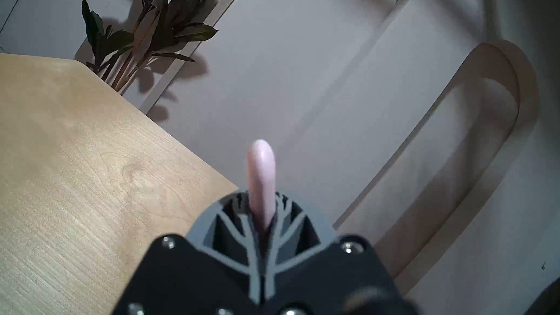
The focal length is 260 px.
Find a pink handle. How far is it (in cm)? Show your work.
Pixel: (261, 179)
Edges: (247, 186), (276, 186)
Size in pixels = 276 − 247 = 29 px
Actual size ≈ 1.1 cm
Depth = focal length × actual size / size in pixels = 260 × 1.1 / 29 = 9.9 cm
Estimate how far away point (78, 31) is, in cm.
161.8
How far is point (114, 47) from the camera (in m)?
1.194
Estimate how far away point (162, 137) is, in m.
0.472
